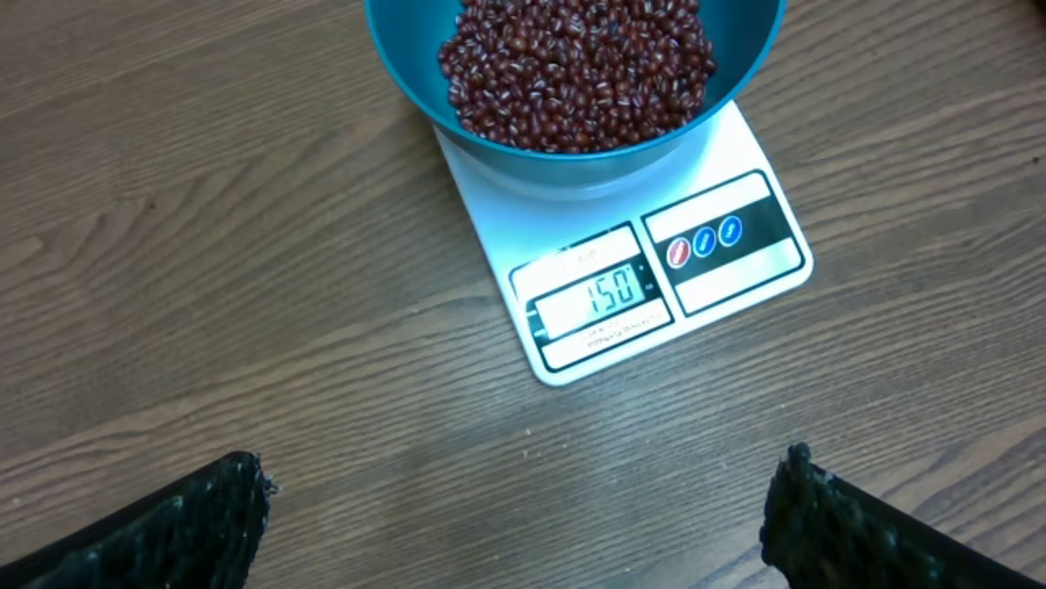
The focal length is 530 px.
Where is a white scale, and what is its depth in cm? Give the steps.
Location: (630, 264)
Opposite edges: (490, 262), (762, 151)
Apparent size = sqrt((762 - 490)**2 + (262 - 151)**2) = 294 px
Physical size ~ 15.2 cm
Distance from the camera = focal length * physical size / apparent size = 530 * 15.2 / 294 = 27.4 cm
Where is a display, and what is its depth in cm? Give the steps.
Location: (608, 293)
Opposite edges: (543, 321), (638, 280)
Apparent size = sqrt((638 - 543)**2 + (321 - 280)**2) = 103 px
Physical size ~ 5.2 cm
Distance from the camera = focal length * physical size / apparent size = 530 * 5.2 / 103 = 26.8 cm
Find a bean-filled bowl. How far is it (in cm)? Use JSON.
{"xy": [564, 87], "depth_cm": 24.6}
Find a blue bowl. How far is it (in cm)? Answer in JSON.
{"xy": [412, 23], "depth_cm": 24.3}
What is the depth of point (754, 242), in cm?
26.7
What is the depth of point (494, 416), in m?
0.273
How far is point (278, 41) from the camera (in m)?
0.333
